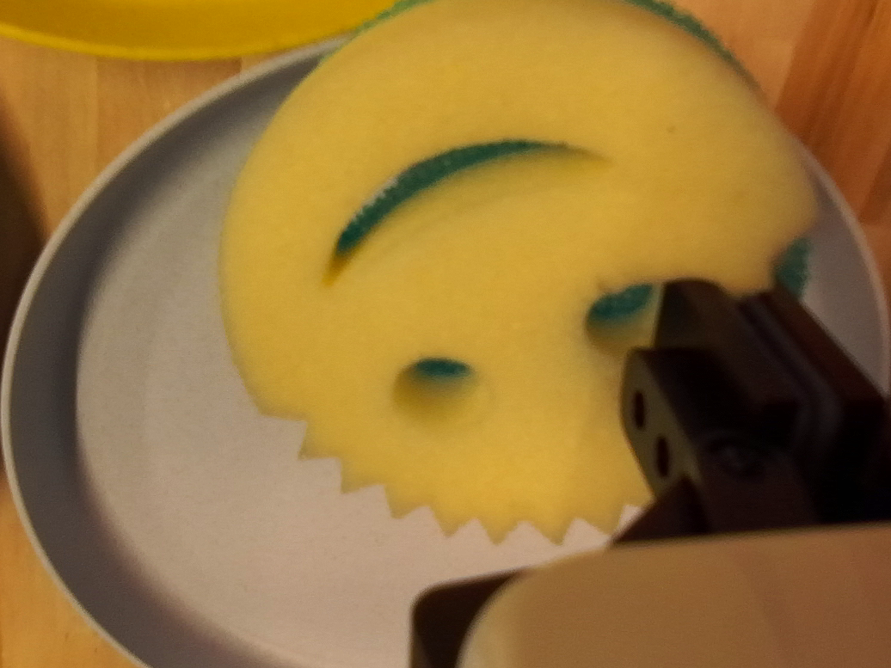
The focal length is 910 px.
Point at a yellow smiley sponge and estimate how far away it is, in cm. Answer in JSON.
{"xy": [523, 161], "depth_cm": 14.2}
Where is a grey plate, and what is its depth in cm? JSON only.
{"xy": [248, 573], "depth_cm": 30.8}
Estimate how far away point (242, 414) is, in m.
0.278
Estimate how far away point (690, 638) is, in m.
0.070
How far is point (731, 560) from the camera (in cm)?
7.7
